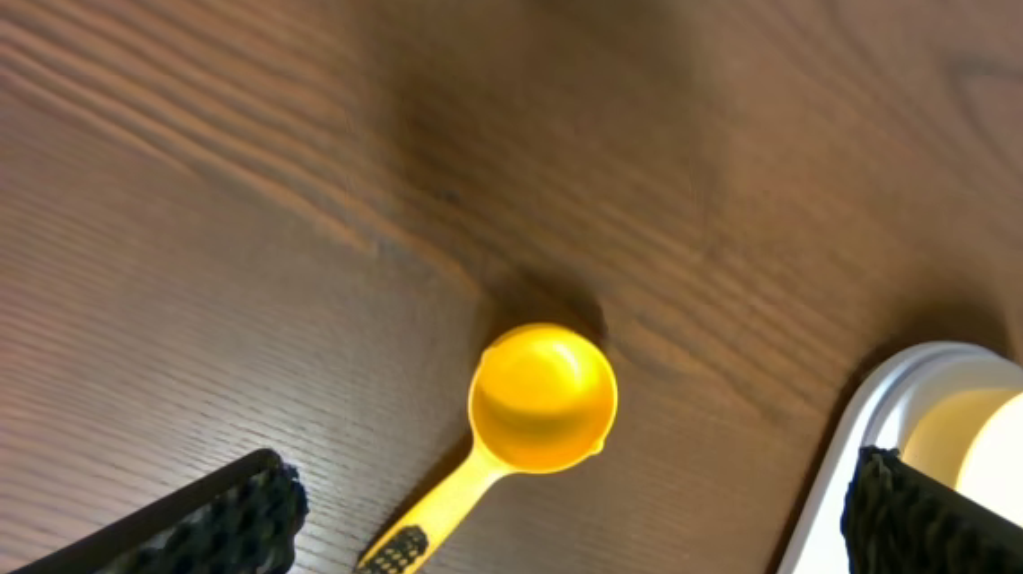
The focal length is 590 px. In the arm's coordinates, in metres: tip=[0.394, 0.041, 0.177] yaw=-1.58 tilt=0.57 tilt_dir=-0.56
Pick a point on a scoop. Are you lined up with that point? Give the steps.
Scoop: at (544, 388)
Where the gripper would land: (448, 365)
Offset right in the image ≈ 0.044 m
Offset up in the image ≈ -0.012 m
Image right, in the arm's axes = (cos(yaw), sin(yaw)) = (cos(-1.58), sin(-1.58)) = (-0.009, -1.000)
Image up, in the arm's axes = (-sin(yaw), cos(yaw)) = (1.000, -0.009)
Move = offset right × image right + offset up × image up = 0.044 × (-0.009, -1.000) + (-0.012) × (1.000, -0.009) = (-0.012, -0.044) m
Target = tip + move = (0.394, 0.041) + (-0.012, -0.044) = (0.382, -0.003) m
Distance to move = √((-0.012)² + (-0.044)²) = 0.046 m
Lined up (within 0.02 m)? 0.046 ≥ 0.02, so no
